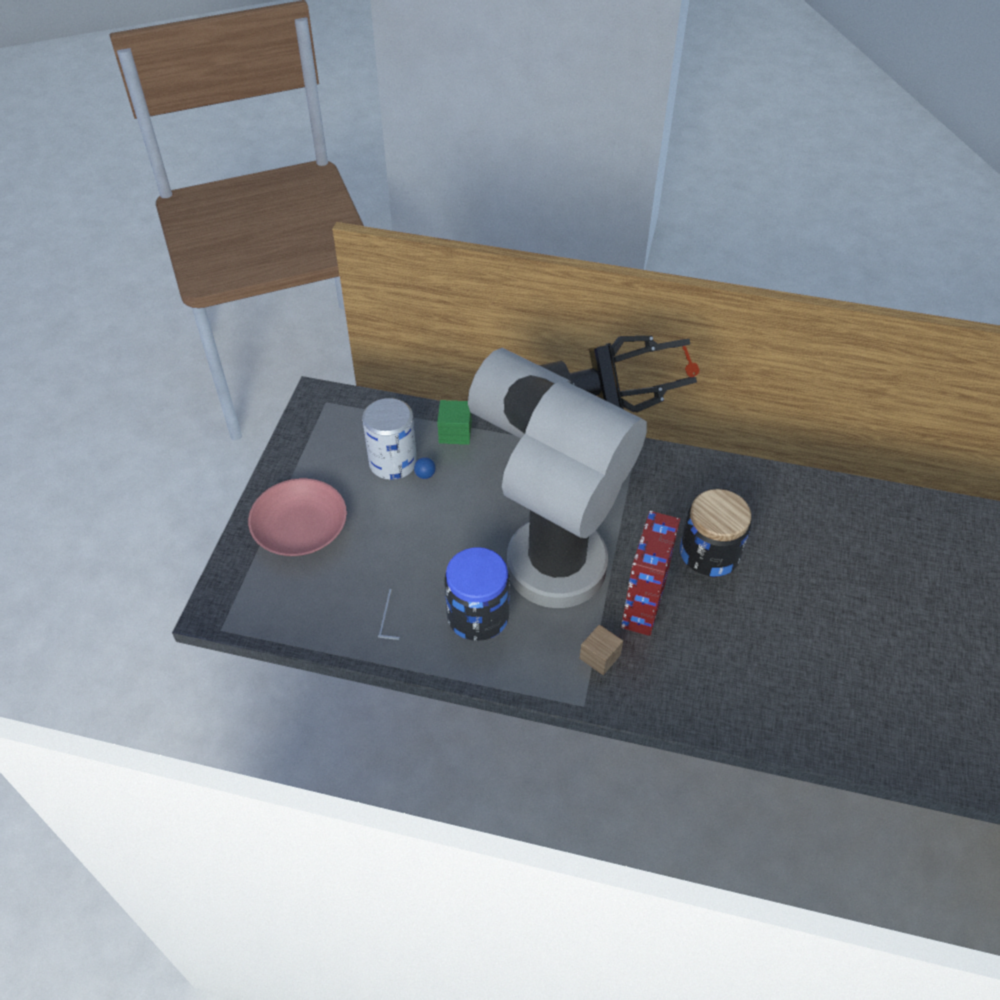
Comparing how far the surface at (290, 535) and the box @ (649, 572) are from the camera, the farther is the surface at (290, 535).
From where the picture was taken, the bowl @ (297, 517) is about 5.1 feet away.
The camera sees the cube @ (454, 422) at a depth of 5.3 feet.
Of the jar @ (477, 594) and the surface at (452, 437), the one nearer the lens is the jar @ (477, 594).
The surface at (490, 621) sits 4.6 feet from the camera.
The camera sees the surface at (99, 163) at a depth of 10.9 feet.
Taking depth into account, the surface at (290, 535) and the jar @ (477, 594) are 1.1 feet apart.
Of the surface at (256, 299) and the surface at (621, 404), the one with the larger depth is the surface at (256, 299).
